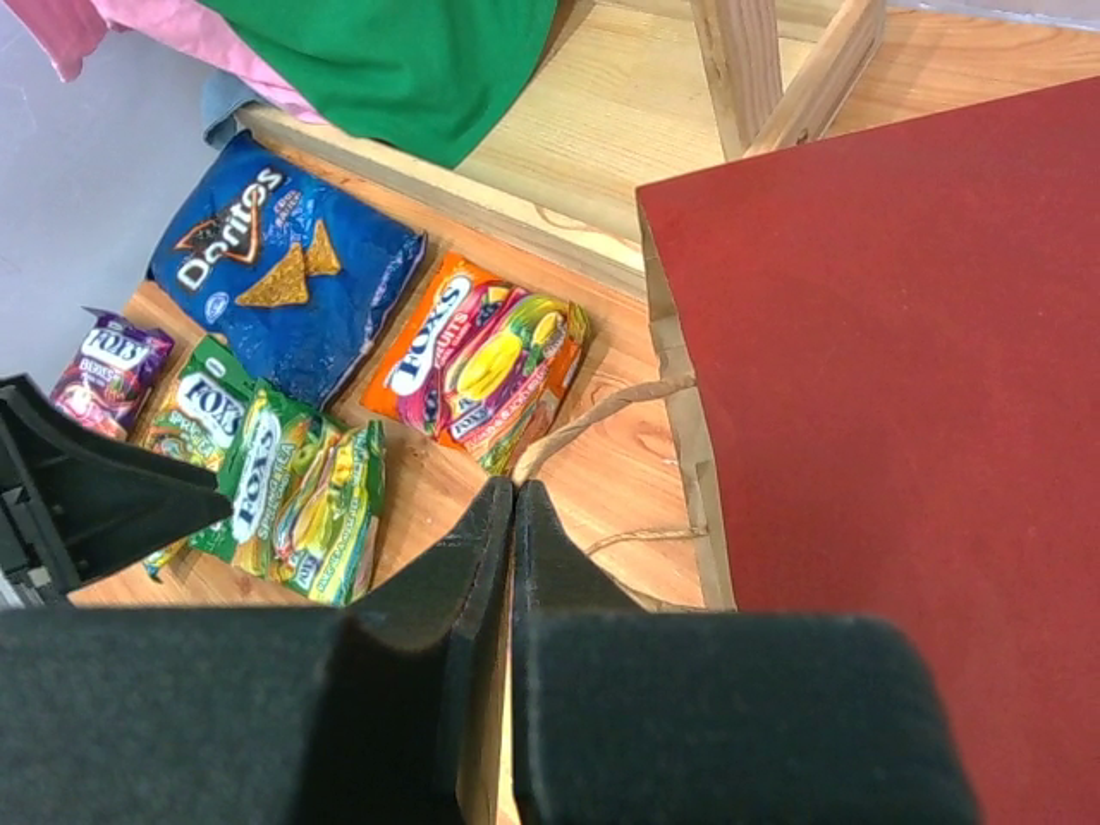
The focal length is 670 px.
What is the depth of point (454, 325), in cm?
46.9
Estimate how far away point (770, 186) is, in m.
0.25
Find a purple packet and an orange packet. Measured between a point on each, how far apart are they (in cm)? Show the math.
Purple packet: at (100, 391), depth ≈ 60.3 cm
Orange packet: at (483, 361), depth ≈ 44.4 cm
Gap in the image plane ≈ 36.5 cm
Depth gap = 60.3 - 44.4 = 15.9 cm
Straight-line distance = √(gap in the image plane² + depth gap²) = √(36.5² + 15.9²) = 39.8 cm
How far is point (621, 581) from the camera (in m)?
0.40
